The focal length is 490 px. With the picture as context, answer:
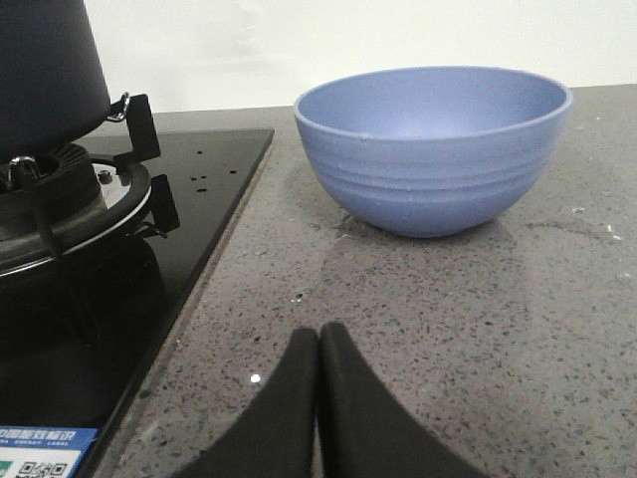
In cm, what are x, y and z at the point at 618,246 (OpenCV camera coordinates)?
(15.7, 0.9, 26.1)

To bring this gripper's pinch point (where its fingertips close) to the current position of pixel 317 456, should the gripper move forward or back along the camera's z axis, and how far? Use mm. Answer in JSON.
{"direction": "back", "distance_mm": 24}

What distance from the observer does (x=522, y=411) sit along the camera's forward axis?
0.175m

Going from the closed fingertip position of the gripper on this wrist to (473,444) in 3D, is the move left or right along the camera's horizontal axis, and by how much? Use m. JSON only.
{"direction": "right", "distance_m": 0.050}

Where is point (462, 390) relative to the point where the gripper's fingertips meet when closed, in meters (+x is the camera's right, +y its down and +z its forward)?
(0.052, 0.029, 0.067)

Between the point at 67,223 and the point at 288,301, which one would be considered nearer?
the point at 288,301

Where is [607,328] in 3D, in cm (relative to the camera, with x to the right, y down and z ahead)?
(12.1, 4.2, 20.9)

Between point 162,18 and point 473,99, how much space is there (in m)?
0.378

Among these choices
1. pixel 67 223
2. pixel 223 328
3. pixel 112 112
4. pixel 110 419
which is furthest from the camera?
pixel 112 112

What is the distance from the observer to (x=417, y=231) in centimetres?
26.2

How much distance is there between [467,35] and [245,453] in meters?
0.552

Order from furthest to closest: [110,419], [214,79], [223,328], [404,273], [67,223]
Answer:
1. [214,79]
2. [67,223]
3. [404,273]
4. [223,328]
5. [110,419]

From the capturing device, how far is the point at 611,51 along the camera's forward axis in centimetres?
53.4

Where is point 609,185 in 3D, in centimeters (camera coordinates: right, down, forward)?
(18.8, -2.8, 32.2)

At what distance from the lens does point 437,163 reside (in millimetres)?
218

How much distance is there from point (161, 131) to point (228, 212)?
0.236m

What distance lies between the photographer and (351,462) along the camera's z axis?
64mm

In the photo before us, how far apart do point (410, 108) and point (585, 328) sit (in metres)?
0.188

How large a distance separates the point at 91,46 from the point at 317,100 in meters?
0.139

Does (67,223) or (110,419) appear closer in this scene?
(110,419)

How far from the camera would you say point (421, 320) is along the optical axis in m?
0.221

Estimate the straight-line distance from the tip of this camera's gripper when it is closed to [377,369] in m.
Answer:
0.086

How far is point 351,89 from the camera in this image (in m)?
0.329

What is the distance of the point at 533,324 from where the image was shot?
21.4 cm

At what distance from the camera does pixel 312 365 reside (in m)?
0.092

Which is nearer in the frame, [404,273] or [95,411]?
[95,411]

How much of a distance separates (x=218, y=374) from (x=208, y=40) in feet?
1.467
